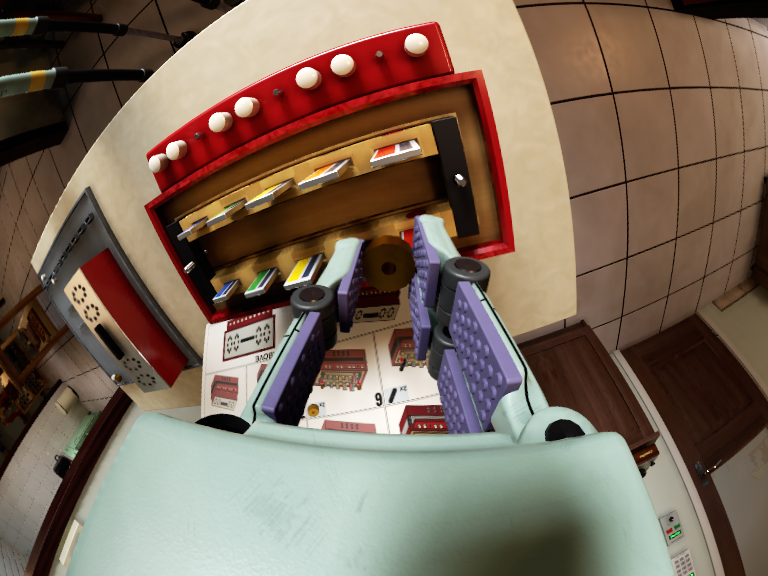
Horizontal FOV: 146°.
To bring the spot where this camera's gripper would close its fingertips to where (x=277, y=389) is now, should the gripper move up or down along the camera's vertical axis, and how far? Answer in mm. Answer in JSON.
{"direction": "down", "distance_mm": 29}

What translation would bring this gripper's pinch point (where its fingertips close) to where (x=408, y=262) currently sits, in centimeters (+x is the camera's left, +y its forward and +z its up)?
(-1.0, 0.4, 0.6)

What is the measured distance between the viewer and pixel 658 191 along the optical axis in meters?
0.992

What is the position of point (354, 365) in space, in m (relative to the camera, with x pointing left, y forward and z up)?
(0.034, 0.339, -0.090)

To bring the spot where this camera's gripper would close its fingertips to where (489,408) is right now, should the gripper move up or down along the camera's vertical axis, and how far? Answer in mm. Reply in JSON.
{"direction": "down", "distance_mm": 31}

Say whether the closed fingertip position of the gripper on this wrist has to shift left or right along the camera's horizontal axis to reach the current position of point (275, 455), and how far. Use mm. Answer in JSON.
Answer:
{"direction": "left", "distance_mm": 16}

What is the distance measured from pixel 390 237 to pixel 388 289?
0.080 feet

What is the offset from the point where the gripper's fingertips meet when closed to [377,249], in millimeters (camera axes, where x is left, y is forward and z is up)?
(4, 1, 11)

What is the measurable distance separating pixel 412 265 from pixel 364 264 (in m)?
0.022

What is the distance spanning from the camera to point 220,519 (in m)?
0.025

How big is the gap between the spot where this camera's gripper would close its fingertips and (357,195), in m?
0.111

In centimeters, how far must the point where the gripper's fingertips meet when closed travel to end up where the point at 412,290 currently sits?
1.4

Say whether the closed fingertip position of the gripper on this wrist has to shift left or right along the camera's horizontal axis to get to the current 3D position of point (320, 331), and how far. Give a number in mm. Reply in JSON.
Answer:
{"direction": "left", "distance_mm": 21}

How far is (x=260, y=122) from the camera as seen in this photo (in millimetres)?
189

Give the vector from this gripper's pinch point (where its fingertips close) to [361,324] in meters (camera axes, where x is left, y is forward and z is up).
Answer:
(0.029, 0.229, -0.050)

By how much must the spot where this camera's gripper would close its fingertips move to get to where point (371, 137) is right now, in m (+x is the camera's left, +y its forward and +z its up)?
(0.010, 0.060, 0.098)

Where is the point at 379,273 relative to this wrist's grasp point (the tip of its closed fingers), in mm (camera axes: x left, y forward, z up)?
(4, 8, 1)

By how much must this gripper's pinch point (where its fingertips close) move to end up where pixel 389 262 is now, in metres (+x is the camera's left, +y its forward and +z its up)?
(-0.001, 0.019, 0.007)

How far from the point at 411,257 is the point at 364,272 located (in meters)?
0.023

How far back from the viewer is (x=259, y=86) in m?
0.173
